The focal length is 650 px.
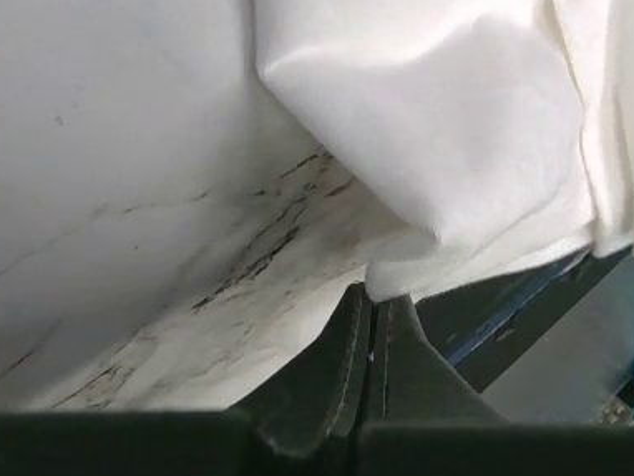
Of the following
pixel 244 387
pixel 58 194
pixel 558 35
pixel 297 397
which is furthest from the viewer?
pixel 244 387

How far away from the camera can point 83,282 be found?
12.7 centimetres

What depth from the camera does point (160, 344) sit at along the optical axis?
0.496 feet

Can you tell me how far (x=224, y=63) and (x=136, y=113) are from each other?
18 millimetres

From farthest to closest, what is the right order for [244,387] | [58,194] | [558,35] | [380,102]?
[244,387]
[558,35]
[380,102]
[58,194]

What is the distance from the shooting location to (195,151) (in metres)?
0.125

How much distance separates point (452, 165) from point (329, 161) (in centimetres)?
3.2

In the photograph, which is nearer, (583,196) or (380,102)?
(380,102)

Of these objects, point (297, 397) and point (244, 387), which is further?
point (244, 387)

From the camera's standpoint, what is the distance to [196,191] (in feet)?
0.429

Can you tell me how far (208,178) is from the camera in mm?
131

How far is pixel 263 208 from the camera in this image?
14.7cm

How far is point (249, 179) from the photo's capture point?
139 mm

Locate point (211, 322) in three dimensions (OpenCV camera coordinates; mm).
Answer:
(-24, 20, 159)

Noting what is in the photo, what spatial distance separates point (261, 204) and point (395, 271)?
34 mm

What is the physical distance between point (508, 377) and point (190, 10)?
313 millimetres

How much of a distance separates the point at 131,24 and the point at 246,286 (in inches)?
2.86

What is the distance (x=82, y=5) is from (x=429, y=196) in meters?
0.069

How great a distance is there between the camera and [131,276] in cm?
13.3

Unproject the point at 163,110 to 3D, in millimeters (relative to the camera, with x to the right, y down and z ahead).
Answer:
(-26, -22, 115)

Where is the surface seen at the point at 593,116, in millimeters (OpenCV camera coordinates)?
(77, -34, 171)

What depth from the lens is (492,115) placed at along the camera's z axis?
0.143m
